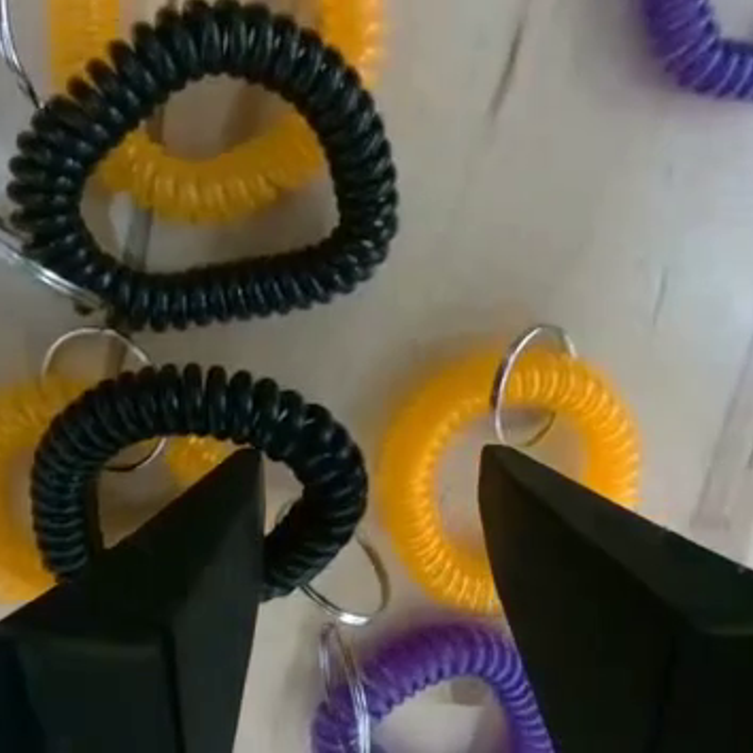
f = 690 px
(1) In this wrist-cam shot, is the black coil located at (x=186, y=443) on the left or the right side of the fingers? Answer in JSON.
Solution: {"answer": "left"}
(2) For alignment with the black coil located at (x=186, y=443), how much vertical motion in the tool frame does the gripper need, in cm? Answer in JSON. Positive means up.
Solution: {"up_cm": 0.4}
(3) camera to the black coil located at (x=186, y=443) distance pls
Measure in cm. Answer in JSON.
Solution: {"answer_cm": 11.3}
